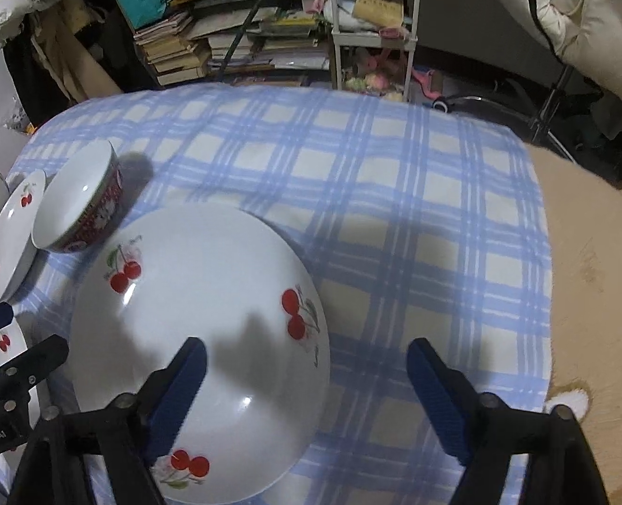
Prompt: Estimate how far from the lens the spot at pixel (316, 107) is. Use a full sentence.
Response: The camera is separated from the spot at pixel (316, 107) by 9.8 in.

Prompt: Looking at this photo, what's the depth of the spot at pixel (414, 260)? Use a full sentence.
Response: From the viewpoint of this photo, the spot at pixel (414, 260) is 6.7 in away.

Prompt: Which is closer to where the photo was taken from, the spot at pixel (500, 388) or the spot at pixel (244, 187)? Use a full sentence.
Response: In the depth comparison of the spot at pixel (500, 388) and the spot at pixel (244, 187), the closer one is the spot at pixel (500, 388).

